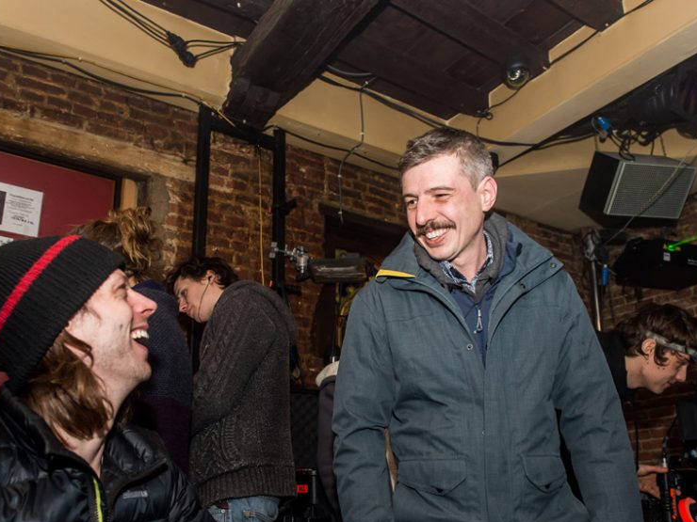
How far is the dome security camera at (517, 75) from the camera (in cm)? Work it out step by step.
Edges: (516, 60), (516, 89)
True size: about 21.3 cm
Apparent size = 89 - 60 = 29 px
Focal length: about 610 px
Depth = focal length * true size / apparent size = 610 * 21.3 / 29 = 448.0 cm
